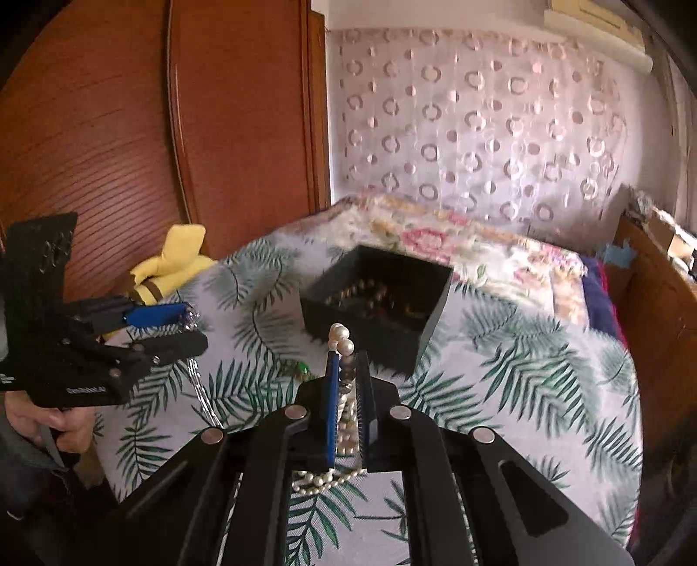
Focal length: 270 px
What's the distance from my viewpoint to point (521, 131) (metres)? 1.30 metres.
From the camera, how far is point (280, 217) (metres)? 1.24 metres.
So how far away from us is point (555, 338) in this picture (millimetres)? 262 millimetres.
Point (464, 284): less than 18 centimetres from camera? No.
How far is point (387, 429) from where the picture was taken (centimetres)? 8 centimetres.
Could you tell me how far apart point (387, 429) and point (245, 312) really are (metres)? 0.29 metres.
